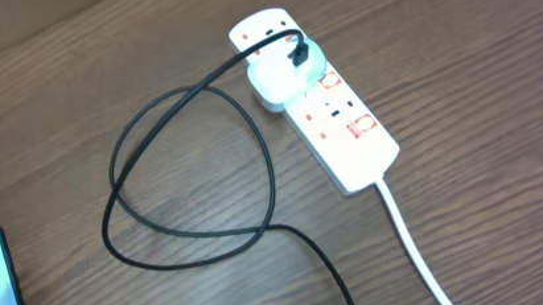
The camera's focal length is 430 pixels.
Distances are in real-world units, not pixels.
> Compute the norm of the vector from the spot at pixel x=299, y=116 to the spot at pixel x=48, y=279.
roughly 11.6 in
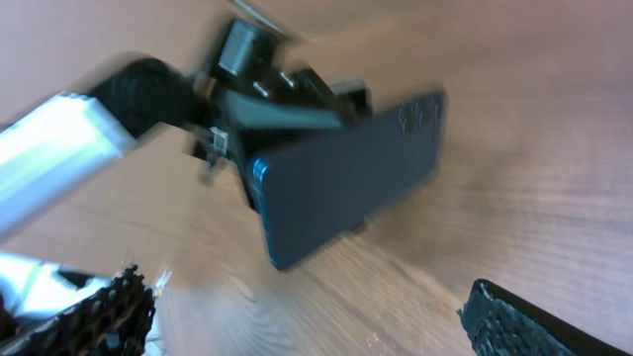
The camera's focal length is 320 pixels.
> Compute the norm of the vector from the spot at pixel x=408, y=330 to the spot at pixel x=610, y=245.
roughly 6.9 in
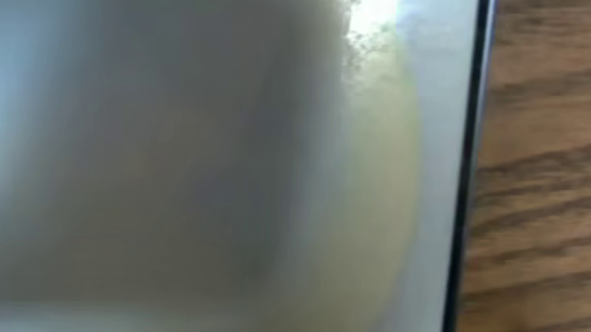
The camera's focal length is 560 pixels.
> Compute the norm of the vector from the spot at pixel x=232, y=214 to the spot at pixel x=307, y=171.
roughly 0.5 in
